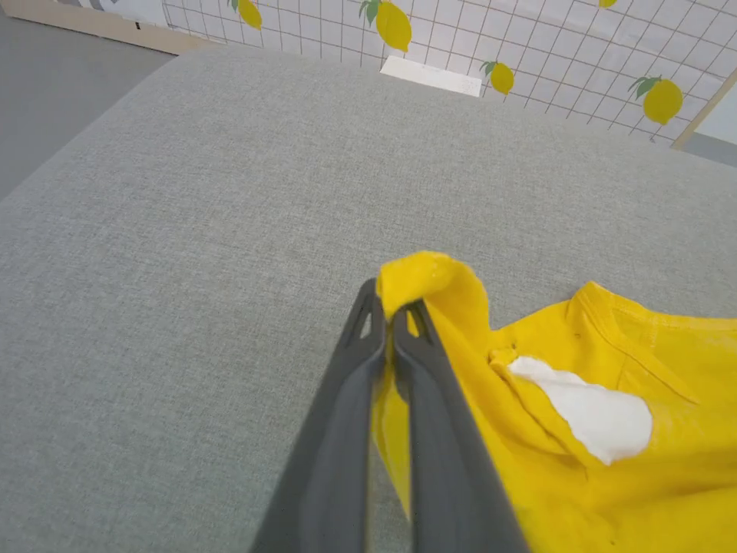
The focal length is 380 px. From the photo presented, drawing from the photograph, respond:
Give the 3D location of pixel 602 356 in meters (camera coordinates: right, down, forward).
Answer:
(0.127, 0.044, 0.201)

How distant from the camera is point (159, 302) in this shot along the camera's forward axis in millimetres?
210

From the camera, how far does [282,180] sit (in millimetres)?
265

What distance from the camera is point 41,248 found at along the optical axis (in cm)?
22.7

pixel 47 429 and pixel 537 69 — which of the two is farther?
pixel 537 69

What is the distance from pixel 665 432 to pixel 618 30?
0.796 metres

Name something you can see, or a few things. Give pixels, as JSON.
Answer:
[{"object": "yellow cloth", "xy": [424, 279]}]

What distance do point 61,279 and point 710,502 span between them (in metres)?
0.360

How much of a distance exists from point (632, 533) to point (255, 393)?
18.4 centimetres

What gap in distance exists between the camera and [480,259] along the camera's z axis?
240mm

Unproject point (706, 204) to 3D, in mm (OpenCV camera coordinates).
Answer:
(286, -61, 302)

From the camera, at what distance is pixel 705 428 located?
0.582 feet

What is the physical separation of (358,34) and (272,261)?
2.535 feet

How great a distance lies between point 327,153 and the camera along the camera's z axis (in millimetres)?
285

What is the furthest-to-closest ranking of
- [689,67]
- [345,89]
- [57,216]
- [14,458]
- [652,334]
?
[689,67]
[345,89]
[57,216]
[652,334]
[14,458]

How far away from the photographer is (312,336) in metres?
0.205

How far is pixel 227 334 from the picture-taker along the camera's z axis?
202 millimetres

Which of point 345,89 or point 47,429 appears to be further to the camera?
point 345,89
